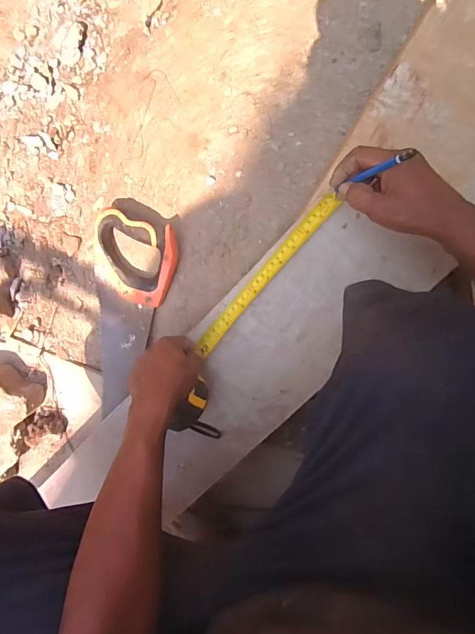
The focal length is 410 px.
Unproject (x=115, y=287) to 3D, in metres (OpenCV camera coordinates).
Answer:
(-0.188, -0.046, 0.603)

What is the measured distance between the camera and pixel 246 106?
587 millimetres

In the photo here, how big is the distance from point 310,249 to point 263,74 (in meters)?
0.275

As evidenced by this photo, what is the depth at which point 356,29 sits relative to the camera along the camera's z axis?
568 mm

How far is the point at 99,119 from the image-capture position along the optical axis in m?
0.608

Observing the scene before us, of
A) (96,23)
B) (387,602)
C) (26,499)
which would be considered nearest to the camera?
(387,602)

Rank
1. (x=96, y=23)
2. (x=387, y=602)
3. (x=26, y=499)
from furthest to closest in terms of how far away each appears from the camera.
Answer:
(x=96, y=23)
(x=26, y=499)
(x=387, y=602)

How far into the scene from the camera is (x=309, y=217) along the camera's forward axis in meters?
0.522

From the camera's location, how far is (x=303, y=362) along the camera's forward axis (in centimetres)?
56.6

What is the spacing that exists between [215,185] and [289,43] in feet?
0.728

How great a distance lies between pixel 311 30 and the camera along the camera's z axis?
56.6cm

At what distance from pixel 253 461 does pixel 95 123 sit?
1.954 ft

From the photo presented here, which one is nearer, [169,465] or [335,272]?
[335,272]

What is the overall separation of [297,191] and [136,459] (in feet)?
1.423

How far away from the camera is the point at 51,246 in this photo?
0.651 meters

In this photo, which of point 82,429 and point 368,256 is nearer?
point 368,256

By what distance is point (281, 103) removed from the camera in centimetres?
58.7

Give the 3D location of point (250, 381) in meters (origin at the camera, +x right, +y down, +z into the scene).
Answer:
(0.015, 0.088, 0.573)

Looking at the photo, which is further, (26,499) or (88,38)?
(88,38)

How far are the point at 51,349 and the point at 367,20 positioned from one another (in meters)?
0.698

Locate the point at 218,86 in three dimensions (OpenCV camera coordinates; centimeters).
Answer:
(-3.0, -34.1, 58.2)

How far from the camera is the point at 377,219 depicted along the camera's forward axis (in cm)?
43.4

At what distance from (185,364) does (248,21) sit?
493 mm
